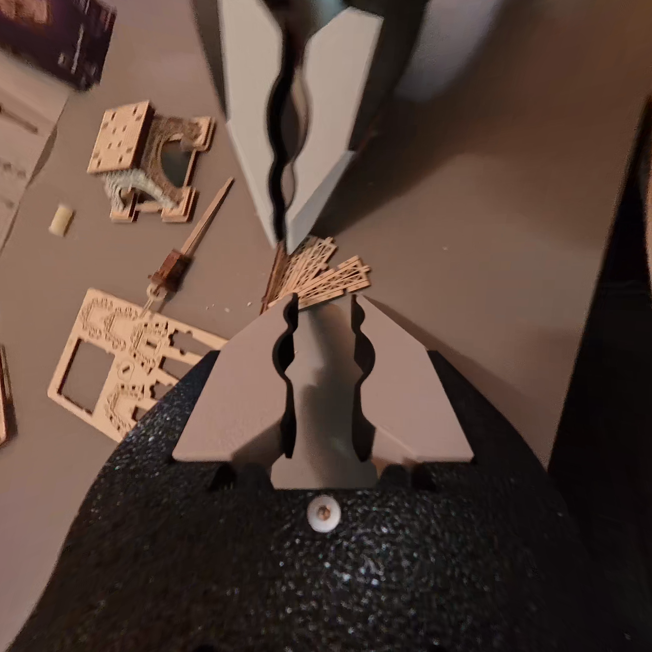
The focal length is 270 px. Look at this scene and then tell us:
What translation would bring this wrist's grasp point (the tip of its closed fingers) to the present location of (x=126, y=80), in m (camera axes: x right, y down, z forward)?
(-0.191, -0.220, 0.109)

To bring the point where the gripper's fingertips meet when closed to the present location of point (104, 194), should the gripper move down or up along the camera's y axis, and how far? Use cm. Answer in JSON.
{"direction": "up", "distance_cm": 10.2}

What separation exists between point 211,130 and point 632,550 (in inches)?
14.08

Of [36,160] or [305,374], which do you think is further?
[36,160]

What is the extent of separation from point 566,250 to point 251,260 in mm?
171

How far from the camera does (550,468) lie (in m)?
0.14

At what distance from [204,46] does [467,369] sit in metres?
0.18

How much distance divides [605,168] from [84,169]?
38.9 cm

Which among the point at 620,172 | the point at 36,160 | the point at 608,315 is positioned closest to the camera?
the point at 620,172

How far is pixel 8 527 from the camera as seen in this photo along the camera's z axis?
0.688ft

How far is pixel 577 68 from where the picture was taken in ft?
0.45

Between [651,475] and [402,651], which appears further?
[651,475]

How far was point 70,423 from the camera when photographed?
208mm

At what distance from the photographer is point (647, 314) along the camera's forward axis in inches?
5.84

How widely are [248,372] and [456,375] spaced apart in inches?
2.58

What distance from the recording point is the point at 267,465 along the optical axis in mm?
73

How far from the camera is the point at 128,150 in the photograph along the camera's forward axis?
0.18 meters

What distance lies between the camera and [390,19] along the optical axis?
0.10 metres

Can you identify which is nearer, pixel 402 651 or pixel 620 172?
pixel 402 651

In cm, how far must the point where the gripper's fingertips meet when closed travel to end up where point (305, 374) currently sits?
4.4

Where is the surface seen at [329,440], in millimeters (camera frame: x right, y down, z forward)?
(2, 61, 146)

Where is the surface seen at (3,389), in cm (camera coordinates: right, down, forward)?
(-27.5, 5.4, 23.3)

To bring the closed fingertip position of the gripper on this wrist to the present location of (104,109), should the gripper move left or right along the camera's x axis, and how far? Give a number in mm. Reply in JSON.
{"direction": "left", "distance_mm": 214}

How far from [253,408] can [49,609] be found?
0.04 meters

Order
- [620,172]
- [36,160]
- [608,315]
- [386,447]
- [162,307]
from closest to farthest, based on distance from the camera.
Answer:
[386,447], [620,172], [608,315], [162,307], [36,160]

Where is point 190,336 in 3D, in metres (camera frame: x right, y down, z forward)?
(-0.092, 0.007, 0.187)

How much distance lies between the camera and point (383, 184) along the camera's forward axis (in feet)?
0.53
